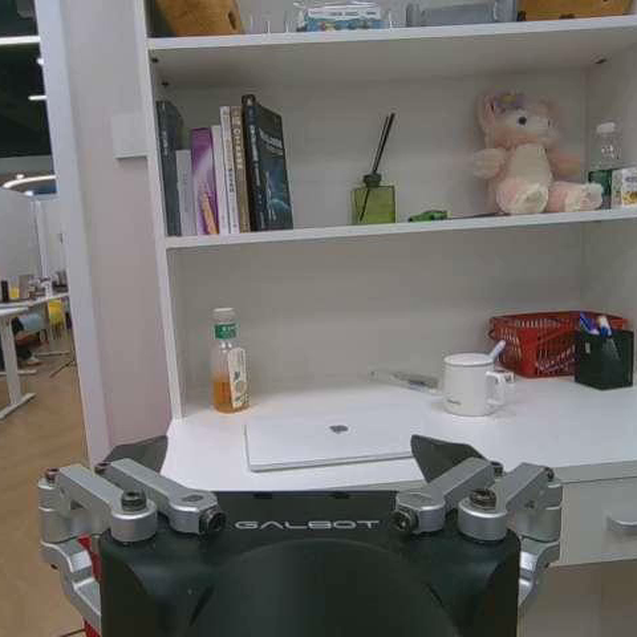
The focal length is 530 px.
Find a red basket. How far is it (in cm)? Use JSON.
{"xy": [540, 337], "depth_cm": 108.7}
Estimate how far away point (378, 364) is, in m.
1.259
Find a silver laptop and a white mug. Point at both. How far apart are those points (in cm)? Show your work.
Silver laptop: at (360, 437), depth ≈ 82.1 cm
White mug: at (475, 388), depth ≈ 90.2 cm
Difference across the image ≈ 22.5 cm
Depth difference = 90.2 − 82.1 = 8.1 cm
Distance = √(difference across the image² + depth difference²) = √(22.5² + 8.1²) = 23.9 cm
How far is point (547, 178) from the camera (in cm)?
108.9
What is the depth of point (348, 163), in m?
1.184
